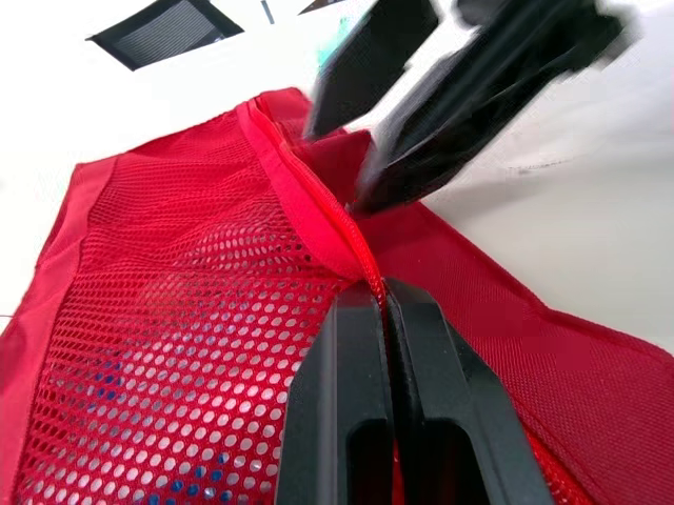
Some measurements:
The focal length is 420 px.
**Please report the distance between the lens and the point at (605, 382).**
10.0 cm

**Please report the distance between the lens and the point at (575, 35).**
10.0 cm

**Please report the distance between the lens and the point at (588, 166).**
16.2 cm

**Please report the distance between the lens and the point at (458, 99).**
10.3 cm

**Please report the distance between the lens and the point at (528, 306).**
12.1 cm

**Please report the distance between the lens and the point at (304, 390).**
6.2 cm

